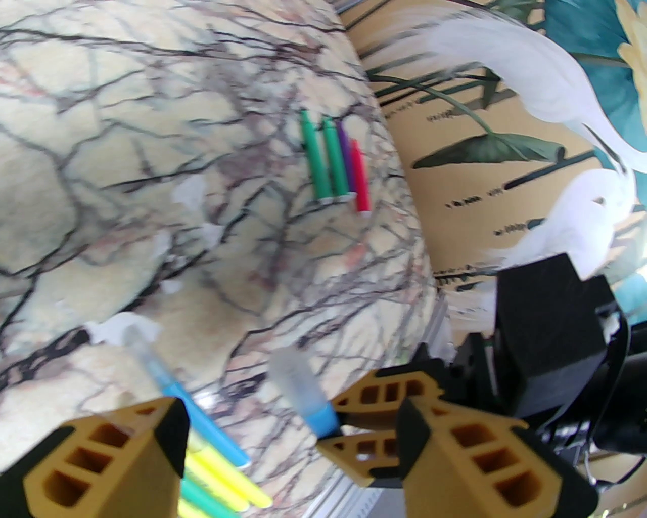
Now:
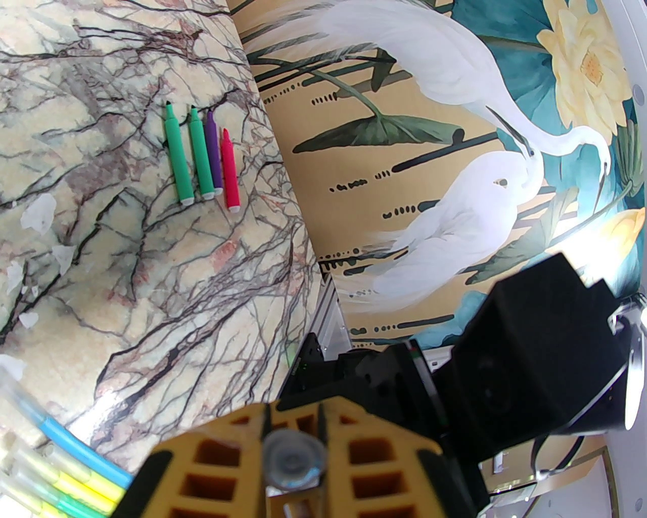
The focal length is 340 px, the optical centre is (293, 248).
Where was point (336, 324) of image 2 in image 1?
[445, 339]
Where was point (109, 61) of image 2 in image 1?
[246, 66]
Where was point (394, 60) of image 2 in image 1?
[499, 79]
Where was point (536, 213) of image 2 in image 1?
[629, 232]
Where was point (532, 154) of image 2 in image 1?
[624, 171]
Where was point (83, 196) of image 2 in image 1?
[232, 182]
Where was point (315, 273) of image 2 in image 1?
[430, 287]
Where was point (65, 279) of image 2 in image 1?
[212, 255]
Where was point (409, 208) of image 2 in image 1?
[518, 226]
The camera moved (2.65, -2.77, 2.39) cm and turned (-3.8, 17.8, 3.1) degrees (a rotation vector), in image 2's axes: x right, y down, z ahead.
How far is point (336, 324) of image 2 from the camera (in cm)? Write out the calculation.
In image 1: (445, 339)
Lens distortion: too large to triangulate
Depth ≈ 75.0 cm
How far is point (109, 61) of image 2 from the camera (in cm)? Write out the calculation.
In image 1: (246, 66)
Lens distortion: too large to triangulate
Depth ≈ 25.8 cm
